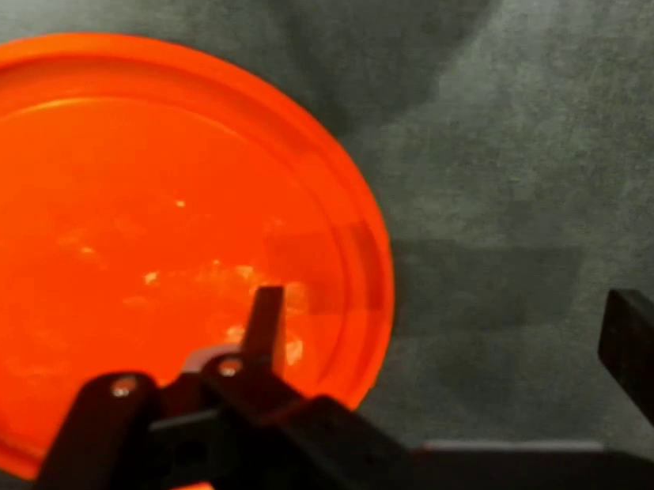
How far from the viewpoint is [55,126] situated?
0.509 feet

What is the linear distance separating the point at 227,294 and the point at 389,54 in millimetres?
85

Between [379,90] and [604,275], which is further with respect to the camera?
[604,275]

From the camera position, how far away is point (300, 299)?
0.591ft

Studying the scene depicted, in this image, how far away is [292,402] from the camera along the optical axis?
0.097 metres

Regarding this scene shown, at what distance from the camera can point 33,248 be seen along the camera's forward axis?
17.0 cm

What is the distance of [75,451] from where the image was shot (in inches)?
3.53

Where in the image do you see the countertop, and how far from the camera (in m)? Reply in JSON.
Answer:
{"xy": [583, 135], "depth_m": 0.163}

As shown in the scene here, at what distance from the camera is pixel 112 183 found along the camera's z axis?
0.535 feet

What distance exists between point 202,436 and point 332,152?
3.26 inches

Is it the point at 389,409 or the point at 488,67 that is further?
the point at 389,409

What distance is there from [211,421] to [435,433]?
12.7 centimetres

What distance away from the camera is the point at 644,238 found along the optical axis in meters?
0.179

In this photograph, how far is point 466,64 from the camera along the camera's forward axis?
0.153 meters

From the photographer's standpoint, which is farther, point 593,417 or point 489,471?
point 593,417

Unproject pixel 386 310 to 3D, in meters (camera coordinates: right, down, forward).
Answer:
(0.018, 0.020, 0.178)

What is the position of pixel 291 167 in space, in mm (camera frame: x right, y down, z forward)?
(-10, -22, 163)

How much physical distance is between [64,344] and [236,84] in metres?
0.099
